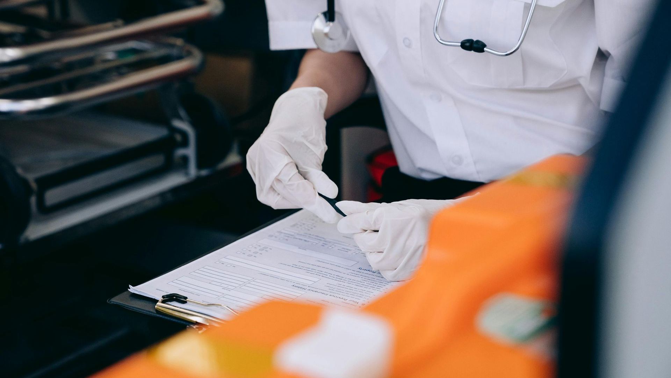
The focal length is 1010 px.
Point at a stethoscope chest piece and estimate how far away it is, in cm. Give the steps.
Pixel: (330, 32)
Edges: (318, 14), (341, 50)
Apparent size = √((341 − 318)² + (50 − 14)²) = 43 px
Actual size ≈ 5.2 cm
Distance = focal length × actual size / apparent size = 1010 × 5.2 / 43 = 122.1 cm
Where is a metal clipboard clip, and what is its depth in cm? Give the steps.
Pixel: (188, 313)
Edges: (156, 302), (237, 314)
Apparent size = √((237 − 156)² + (314 − 302)²) = 82 px
Actual size ≈ 7.5 cm
Distance = focal length × actual size / apparent size = 1010 × 7.5 / 82 = 92.4 cm
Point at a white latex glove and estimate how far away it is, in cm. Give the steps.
Pixel: (294, 156)
Edges: (294, 207), (295, 89)
Apparent size = √((295 − 294)² + (207 − 89)²) = 118 px
Actual size ≈ 13.6 cm
Distance = focal length × actual size / apparent size = 1010 × 13.6 / 118 = 116.4 cm
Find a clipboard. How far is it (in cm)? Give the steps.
Pixel: (173, 309)
Edges: (143, 313), (298, 210)
Apparent size = √((298 − 143)² + (313 − 210)²) = 186 px
Actual size ≈ 17.1 cm
Distance = focal length × actual size / apparent size = 1010 × 17.1 / 186 = 92.9 cm
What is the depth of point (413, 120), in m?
1.262
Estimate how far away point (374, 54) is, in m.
1.266
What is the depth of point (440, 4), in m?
1.137
